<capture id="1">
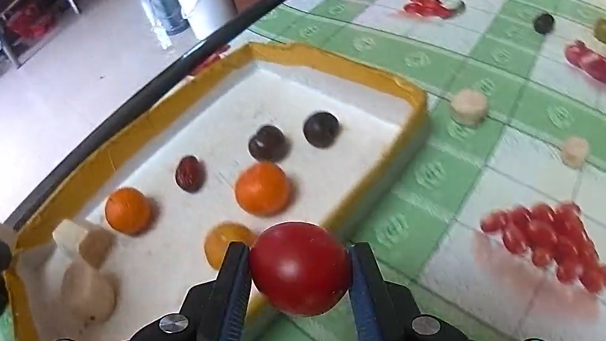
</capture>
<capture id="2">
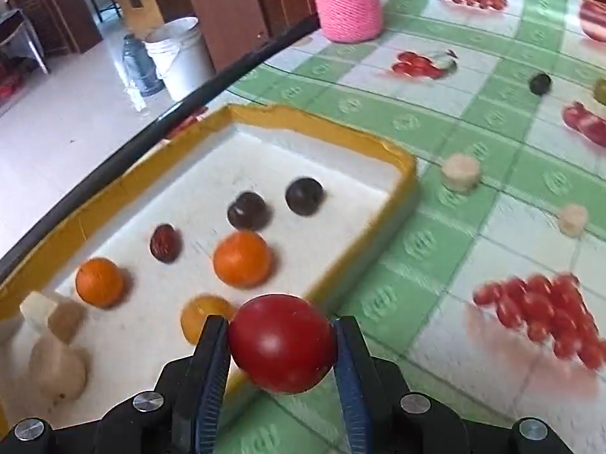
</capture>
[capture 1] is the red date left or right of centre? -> left
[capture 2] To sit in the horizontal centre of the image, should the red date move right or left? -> right
